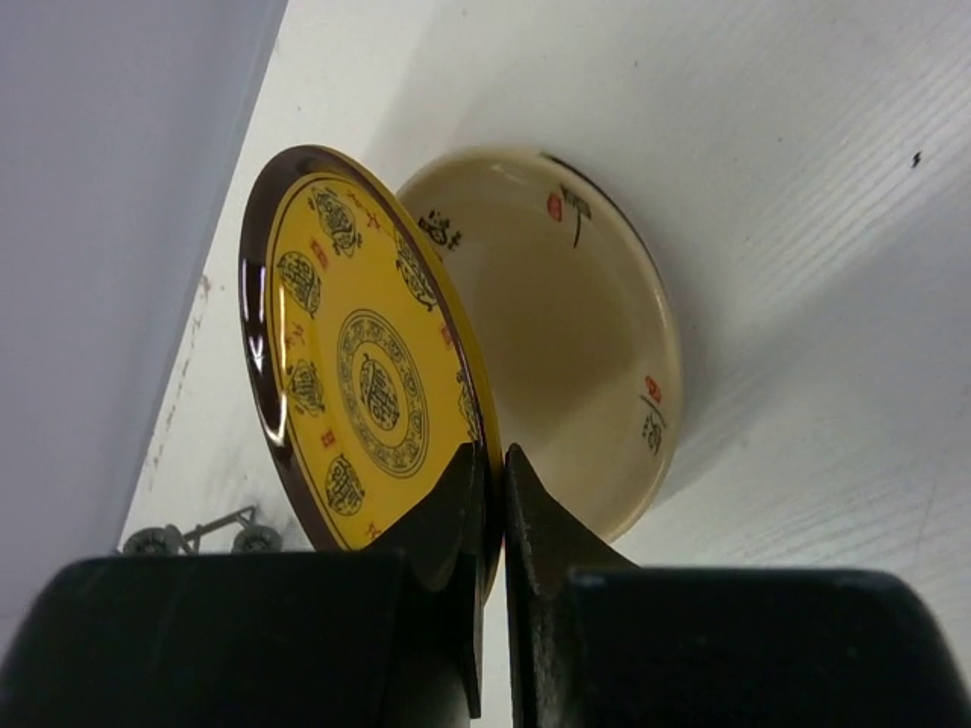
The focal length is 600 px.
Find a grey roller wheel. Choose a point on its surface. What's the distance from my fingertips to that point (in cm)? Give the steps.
Where the fingertips would meet: at (492, 445), depth ≈ 14.9 cm
Grey roller wheel: at (258, 539), depth ≈ 38.8 cm
Forward = object depth − fingertip depth = 38.8 − 14.9 = 23.9 cm
Right of the fingertips ≈ -15.5 cm
Down from the fingertips ≈ 9.1 cm
Distance = √(forward² + right² + down²) = √(23.9² + (-15.5)² + 9.1²) = 29.9 cm
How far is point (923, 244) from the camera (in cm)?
14.7
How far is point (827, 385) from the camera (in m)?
0.17
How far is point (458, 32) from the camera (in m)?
0.22
